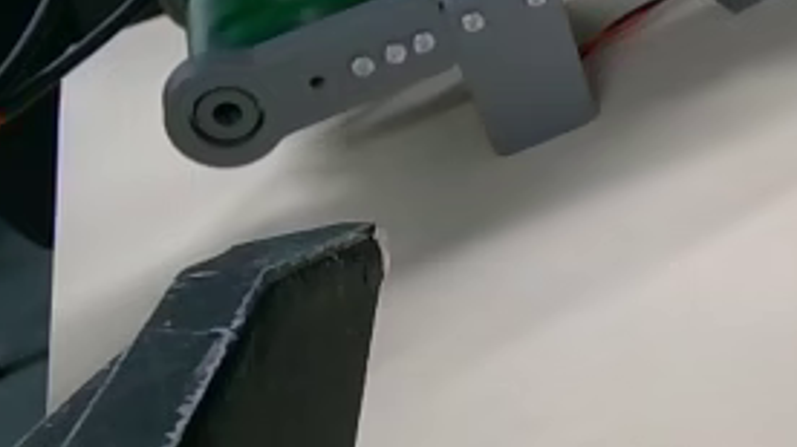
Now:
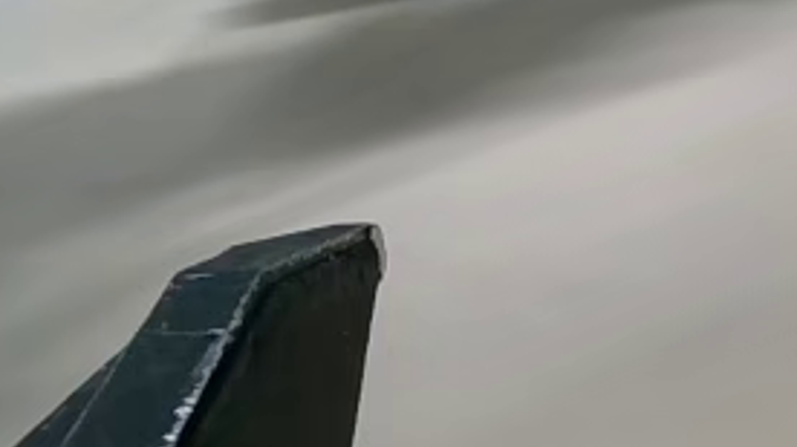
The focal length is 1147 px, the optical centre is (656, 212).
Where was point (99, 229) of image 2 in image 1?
out of view
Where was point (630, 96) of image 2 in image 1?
[688, 249]
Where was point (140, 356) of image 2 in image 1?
on the gripper
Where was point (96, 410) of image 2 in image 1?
on the gripper
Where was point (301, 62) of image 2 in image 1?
hidden
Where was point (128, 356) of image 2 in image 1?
on the gripper
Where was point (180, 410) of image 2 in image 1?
on the gripper
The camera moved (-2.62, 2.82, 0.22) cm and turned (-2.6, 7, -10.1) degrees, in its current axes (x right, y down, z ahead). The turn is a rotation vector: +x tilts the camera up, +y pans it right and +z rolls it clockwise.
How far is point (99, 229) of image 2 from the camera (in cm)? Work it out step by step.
In image 1: out of view, so can't triangulate
Estimated depth: about 30.3 cm
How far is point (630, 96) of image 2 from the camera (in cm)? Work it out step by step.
In image 1: (688, 249)
Lens distortion: small
Corrected for the turn = (688, 249) rotated by (2.6, -7, 10.1) degrees = (546, 190)
Shift in y = 190 - 96 = 94 px
Pixels from centre = 190 - 212 = -22 px
Depth = (focal length * move down - pixels from centre * move ahead) / shift = (1147 * 2.82 - (-22) * 0.22) / 94 = (3234.54 - (-4.84)) / 94 = 3239.38 / 94 = 34.5 cm
